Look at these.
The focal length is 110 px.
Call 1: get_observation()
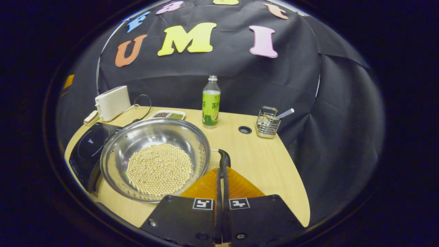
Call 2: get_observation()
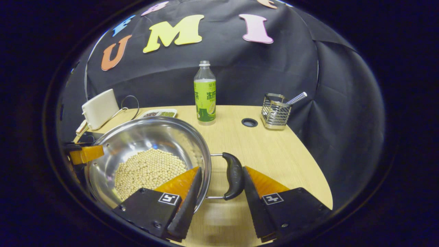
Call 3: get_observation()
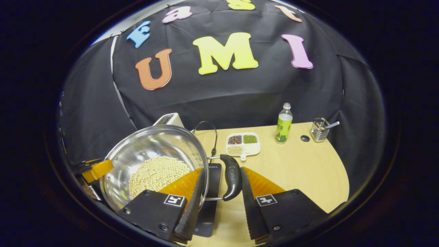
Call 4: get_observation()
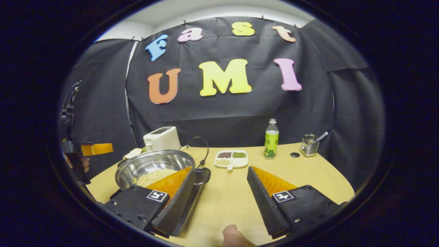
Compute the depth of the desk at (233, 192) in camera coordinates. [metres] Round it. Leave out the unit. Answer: 0.30
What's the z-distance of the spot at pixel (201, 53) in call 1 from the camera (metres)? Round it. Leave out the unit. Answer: 0.50
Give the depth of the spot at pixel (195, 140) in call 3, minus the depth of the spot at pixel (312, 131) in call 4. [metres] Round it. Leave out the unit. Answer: -0.47
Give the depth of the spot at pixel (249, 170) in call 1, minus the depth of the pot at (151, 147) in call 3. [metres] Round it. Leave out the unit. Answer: 0.04
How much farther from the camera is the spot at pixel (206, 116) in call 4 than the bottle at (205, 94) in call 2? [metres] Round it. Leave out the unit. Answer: 0.47
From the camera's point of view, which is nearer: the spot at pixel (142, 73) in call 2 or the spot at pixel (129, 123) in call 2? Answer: spot at pixel (129, 123) in call 2
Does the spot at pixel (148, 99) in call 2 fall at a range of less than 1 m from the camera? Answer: Yes
